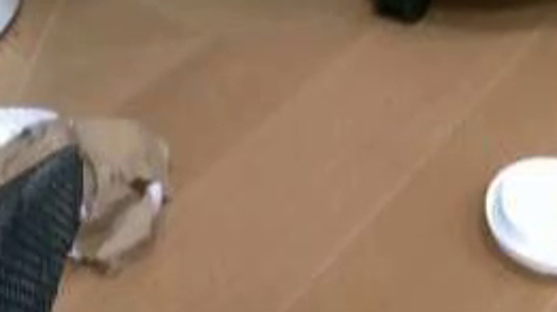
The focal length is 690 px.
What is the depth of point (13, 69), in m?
0.75
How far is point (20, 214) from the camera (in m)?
0.10
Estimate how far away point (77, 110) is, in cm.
68.4
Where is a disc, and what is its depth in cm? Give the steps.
Position in the image: (555, 214)
Endpoints: (555, 157), (555, 276)
Apparent size = 276 − 157 = 119 px
Physical size ≈ 8.6 cm
Distance from the camera = focal length × physical size / apparent size = 690 × 8.6 / 119 = 49.9 cm
